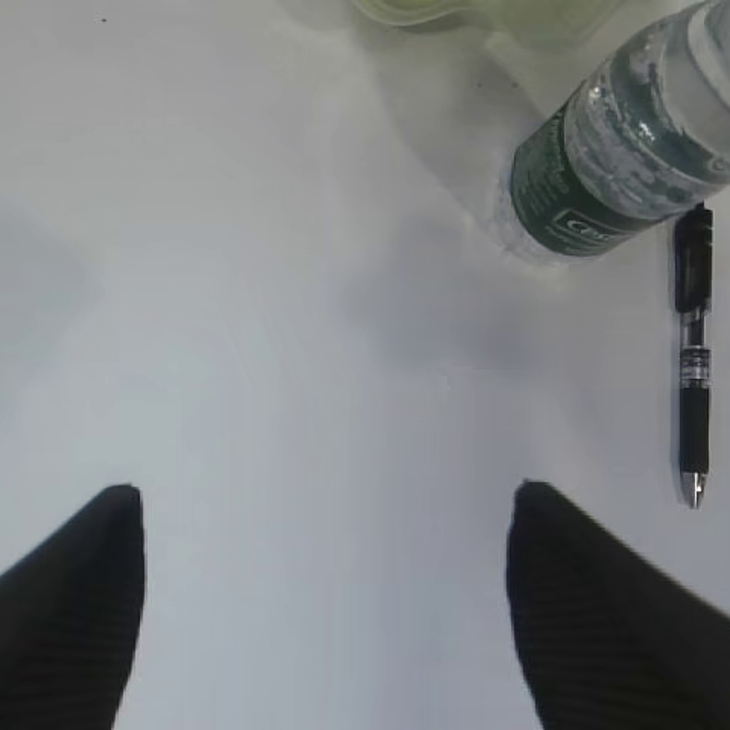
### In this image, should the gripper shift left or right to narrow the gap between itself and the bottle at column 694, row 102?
right

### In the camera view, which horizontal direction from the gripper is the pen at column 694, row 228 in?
right

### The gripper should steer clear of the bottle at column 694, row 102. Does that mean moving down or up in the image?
down

